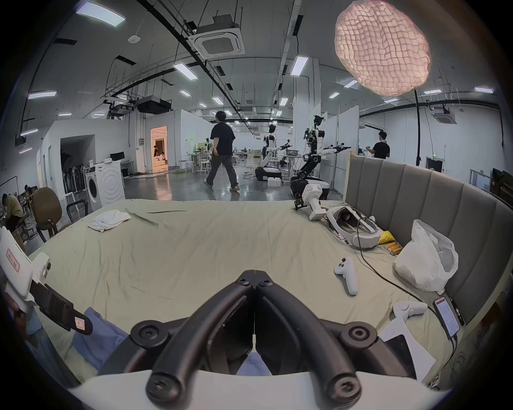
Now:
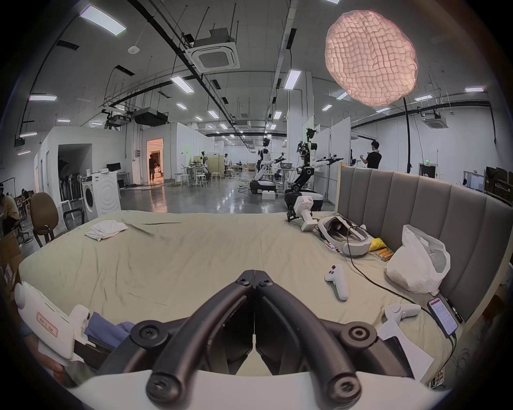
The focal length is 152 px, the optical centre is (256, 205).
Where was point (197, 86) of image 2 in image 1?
[201, 72]
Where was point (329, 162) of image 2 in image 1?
[336, 151]
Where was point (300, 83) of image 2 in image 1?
[307, 69]
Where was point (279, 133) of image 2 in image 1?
[285, 120]
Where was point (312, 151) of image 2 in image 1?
[319, 139]
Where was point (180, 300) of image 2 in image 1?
[185, 294]
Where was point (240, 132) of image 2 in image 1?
[245, 119]
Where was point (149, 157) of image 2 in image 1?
[153, 145]
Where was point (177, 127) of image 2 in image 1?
[180, 114]
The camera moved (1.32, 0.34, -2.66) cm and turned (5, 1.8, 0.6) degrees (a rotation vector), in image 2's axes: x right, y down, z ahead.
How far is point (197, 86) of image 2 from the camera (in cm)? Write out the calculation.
Same point in image 1: (201, 72)
Lens distortion: too large to triangulate
Depth by eye ≈ 463.3 cm
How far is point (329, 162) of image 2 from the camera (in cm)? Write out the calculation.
Same point in image 1: (336, 151)
Lens distortion: too large to triangulate
Depth by eye ≈ 235.8 cm
